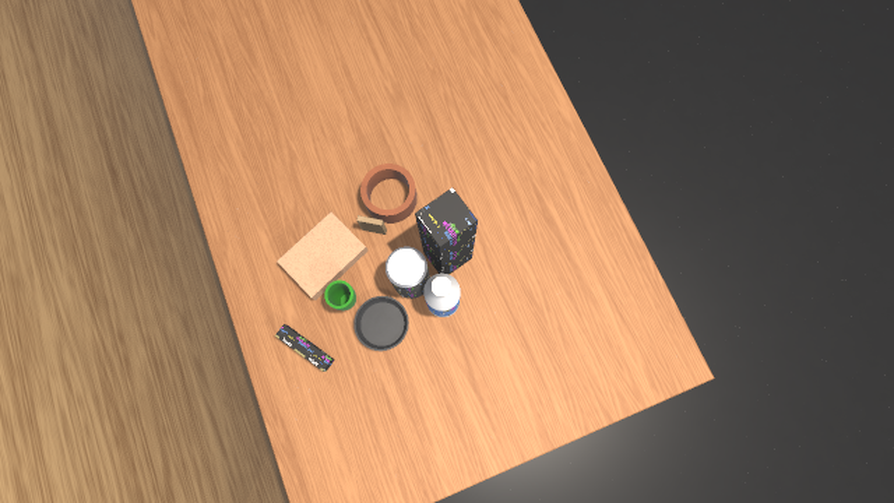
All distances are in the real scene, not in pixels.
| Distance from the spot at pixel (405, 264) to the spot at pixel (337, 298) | 170 millimetres |
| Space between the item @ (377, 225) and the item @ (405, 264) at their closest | 64 millimetres |
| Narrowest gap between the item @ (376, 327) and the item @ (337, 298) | 9 millimetres |
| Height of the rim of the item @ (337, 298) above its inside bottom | 68 millimetres |
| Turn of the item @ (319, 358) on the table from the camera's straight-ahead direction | 53° |
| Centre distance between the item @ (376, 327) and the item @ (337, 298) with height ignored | 76 millimetres |
